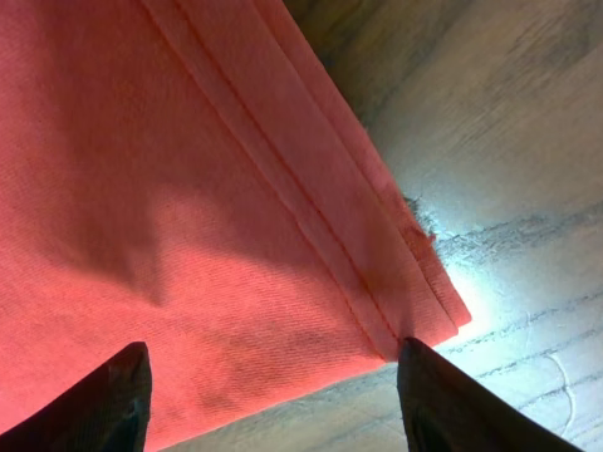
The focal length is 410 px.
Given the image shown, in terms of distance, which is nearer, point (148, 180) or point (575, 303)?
point (148, 180)

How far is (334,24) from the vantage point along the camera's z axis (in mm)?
84

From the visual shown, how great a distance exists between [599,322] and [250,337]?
0.095 meters

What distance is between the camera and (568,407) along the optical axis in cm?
13.1

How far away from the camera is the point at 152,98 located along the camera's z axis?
0.279ft

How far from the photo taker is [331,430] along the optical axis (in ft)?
0.441

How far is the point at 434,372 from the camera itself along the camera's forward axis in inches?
3.04

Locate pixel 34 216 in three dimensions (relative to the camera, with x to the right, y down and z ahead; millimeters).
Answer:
(-66, -2, 96)

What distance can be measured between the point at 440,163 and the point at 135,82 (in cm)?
7.0

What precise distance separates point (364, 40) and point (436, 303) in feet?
0.217

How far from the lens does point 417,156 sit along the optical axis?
9.6cm

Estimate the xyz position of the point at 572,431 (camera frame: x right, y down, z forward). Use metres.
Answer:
(0.085, 0.065, 0.135)

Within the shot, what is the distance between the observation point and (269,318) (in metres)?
0.109

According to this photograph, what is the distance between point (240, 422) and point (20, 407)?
0.070 meters

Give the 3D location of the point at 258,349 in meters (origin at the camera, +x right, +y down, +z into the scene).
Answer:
(-0.012, 0.035, 0.114)

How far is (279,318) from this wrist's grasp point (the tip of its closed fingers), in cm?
1.7

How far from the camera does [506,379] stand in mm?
125

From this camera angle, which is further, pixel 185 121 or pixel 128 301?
pixel 128 301

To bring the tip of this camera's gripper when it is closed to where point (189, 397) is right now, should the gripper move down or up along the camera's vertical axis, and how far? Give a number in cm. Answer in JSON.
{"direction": "down", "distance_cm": 1.8}

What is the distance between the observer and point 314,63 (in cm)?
8.4

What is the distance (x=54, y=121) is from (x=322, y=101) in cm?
5.9

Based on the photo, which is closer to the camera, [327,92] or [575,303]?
[327,92]

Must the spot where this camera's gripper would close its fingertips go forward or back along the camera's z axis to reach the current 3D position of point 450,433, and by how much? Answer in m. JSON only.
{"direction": "back", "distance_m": 0.023}

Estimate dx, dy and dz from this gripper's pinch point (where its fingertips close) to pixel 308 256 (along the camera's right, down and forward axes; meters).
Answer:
(0.009, -0.027, 0.007)

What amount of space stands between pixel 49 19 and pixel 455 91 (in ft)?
0.279
